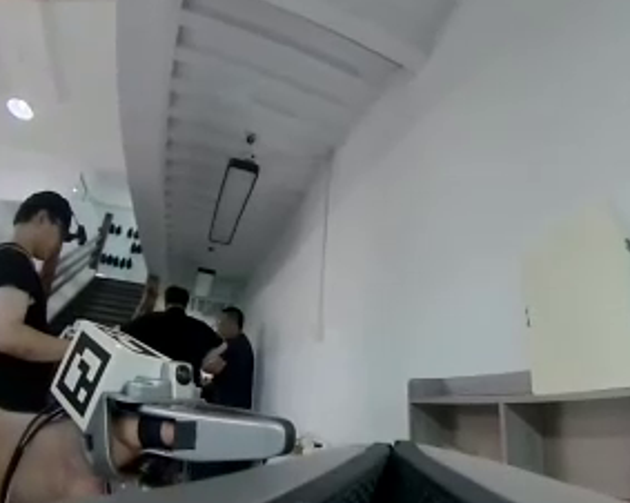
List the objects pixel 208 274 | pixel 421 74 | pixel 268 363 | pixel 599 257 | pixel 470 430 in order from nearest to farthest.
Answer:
pixel 599 257 < pixel 470 430 < pixel 421 74 < pixel 268 363 < pixel 208 274

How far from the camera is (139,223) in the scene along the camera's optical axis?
3306mm

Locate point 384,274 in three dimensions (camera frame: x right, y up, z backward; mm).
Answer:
(281, -95, -1363)

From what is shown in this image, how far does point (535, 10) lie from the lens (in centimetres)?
81.8

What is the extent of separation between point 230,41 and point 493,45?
137.5 centimetres

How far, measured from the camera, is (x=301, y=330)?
226.5 centimetres

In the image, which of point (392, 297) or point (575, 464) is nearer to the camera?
point (575, 464)

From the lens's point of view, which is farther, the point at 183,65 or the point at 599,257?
the point at 183,65

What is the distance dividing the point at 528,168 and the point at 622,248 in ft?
1.382

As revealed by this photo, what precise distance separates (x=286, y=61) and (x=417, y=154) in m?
1.028

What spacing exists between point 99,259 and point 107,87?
14.178 feet

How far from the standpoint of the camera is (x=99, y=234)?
6915mm

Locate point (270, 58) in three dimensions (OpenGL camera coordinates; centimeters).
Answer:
(-28.4, 107.9, -181.6)

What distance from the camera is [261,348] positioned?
3.406 m

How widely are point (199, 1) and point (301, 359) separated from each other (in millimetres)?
2106

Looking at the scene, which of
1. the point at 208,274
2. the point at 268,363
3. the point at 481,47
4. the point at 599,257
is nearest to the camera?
the point at 599,257

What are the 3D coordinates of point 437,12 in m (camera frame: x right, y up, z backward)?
(0.521, 1.162, -1.361)

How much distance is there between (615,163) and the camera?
0.523 m

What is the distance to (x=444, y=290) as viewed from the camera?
3.233 ft

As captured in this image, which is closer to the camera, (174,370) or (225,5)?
(174,370)

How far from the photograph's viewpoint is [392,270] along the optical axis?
1306 millimetres

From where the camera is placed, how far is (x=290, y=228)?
3237mm

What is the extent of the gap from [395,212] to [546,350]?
3.092ft
